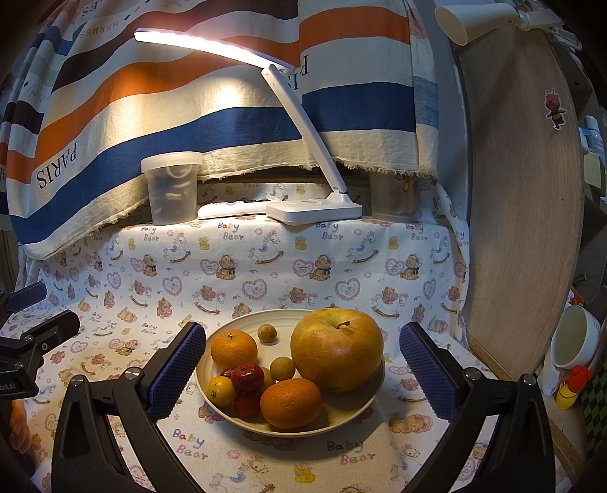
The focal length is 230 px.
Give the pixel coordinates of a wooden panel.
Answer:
[527, 212]

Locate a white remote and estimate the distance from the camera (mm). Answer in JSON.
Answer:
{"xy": [231, 209], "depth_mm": 342}

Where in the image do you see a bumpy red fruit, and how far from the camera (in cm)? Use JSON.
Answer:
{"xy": [248, 376], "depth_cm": 16.6}

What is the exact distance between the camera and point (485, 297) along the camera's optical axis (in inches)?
10.17

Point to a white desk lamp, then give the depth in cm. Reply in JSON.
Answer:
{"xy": [313, 210], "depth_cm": 29.0}

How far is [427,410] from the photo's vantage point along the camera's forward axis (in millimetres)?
173

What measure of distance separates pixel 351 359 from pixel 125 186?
0.381 metres

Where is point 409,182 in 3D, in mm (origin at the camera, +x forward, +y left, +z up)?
(296, -151, 104)

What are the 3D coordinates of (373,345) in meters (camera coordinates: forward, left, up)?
(0.176, -0.057, -0.074)

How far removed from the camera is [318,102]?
10.46 inches

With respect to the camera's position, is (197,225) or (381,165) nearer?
(381,165)

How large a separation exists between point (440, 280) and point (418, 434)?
24.0 centimetres

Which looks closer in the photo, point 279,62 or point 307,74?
point 279,62

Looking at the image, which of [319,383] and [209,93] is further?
[209,93]

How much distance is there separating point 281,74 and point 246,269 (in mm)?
276

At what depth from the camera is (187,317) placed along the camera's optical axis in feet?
1.036

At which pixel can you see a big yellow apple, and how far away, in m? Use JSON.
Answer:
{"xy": [337, 348], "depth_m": 0.170}

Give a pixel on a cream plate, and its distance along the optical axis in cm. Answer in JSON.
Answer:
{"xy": [345, 407], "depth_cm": 17.2}

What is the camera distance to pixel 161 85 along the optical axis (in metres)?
0.268

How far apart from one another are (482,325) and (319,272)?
0.261 metres

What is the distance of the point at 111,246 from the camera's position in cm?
28.9

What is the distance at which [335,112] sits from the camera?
0.261 m

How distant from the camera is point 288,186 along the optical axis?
1.295 ft
